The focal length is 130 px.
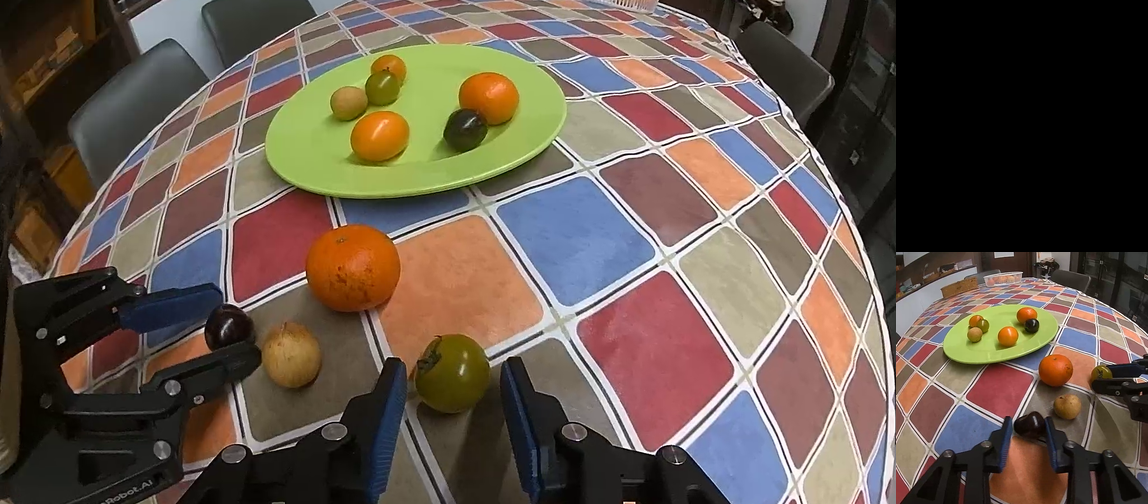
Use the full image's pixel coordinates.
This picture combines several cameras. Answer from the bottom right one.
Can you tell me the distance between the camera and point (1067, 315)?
28.9cm

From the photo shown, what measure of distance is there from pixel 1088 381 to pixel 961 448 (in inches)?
6.82

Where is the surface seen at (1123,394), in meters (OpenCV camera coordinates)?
(0.093, 0.013, 0.092)

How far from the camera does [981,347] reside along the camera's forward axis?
8.07 inches

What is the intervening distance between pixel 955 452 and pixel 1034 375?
13.3 cm

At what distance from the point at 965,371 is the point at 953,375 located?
0.070 ft

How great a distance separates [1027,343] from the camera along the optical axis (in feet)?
0.617

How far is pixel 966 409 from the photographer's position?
0.140 meters

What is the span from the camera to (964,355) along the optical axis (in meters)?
0.179

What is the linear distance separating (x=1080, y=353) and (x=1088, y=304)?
12.88 inches

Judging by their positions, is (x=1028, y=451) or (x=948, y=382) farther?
(x=948, y=382)

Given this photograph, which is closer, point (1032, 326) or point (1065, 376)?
point (1065, 376)

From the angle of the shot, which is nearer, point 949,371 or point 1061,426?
point 1061,426

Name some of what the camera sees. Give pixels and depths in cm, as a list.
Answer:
- dark plum (1029, 427): 10.5 cm
- green persimmon (1101, 372): 13.6 cm
- white basket (1003, 279): 63.6 cm
- green plate (987, 353): 17.8 cm
- tan round fruit (1067, 406): 11.3 cm
- wicker box (959, 287): 62.8 cm

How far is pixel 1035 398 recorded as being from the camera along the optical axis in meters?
0.144

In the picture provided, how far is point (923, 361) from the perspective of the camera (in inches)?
8.34

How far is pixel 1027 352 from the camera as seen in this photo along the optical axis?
0.166 m

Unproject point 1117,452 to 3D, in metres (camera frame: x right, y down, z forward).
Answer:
(0.101, 0.078, 0.093)
